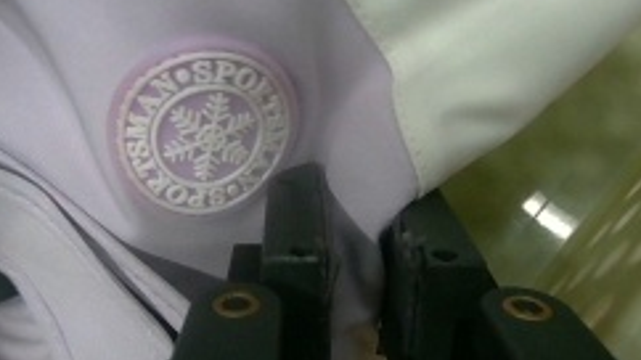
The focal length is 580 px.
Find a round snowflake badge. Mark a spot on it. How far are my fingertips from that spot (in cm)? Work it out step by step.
Where the fingertips would meet: pixel (336, 223), depth ≈ 11.2 cm
Round snowflake badge: pixel (202, 115), depth ≈ 8.5 cm
Ahead = object depth - fingertip depth = 8.5 - 11.2 = -2.7 cm
Right of the fingertips ≈ -2.2 cm
Down from the fingertips ≈ -1.8 cm
Straight-line distance = √(ahead² + right² + down²) = √((-2.7)² + (-2.2)² + (-1.8)²) = 3.9 cm
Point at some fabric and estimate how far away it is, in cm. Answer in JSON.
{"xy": [231, 25], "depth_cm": 8.0}
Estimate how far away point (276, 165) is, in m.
0.090
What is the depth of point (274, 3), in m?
0.079
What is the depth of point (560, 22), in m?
0.079
